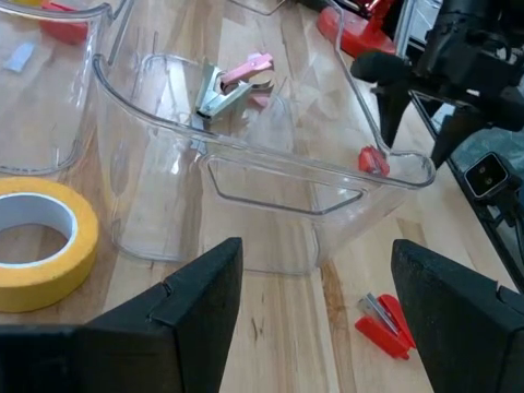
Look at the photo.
<question>After a 3 cm push forward along its pointing axis, is the end effector still shy of the yellow tape at column 15, row 237? Answer yes or no.</question>
<answer>Yes.</answer>
<question>Tell me the sideways offset of the yellow tape at column 15, row 237 relative to the end effector.</question>
<answer>Maybe 15.5 cm to the left.</answer>
